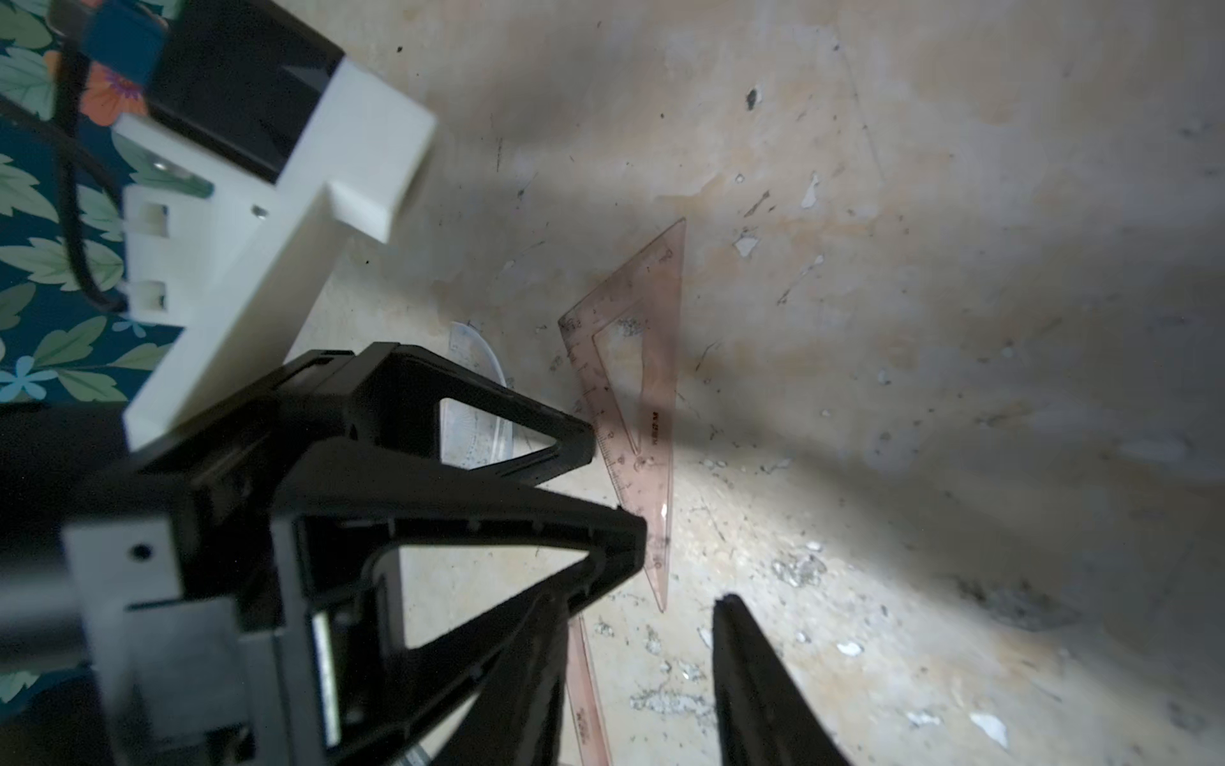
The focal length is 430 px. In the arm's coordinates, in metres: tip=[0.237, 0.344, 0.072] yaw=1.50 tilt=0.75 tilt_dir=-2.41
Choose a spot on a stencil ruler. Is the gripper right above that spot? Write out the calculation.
Stencil ruler: pixel (623, 325)
Going straight down, the gripper lands at: (735, 535)
Error right in the picture ≈ -0.047 m
Error up in the picture ≈ 0.071 m
Picture right, in the arm's axes = (cos(yaw), sin(yaw)) = (cos(1.50), sin(1.50)) = (0.071, 0.997)
Picture up, in the arm's axes = (-sin(yaw), cos(yaw)) = (-0.997, 0.071)
Move = error right × picture right + error up × picture up = -0.047 × (0.071, 0.997) + 0.071 × (-0.997, 0.071) = (-0.074, -0.042) m
Target = tip + move = (0.237, 0.344) + (-0.074, -0.042) = (0.163, 0.302) m
Length of the move = √((-0.074)² + (-0.042)²) = 0.085 m
Lined up (within 0.02 m)? 0.085 ≥ 0.02, so no
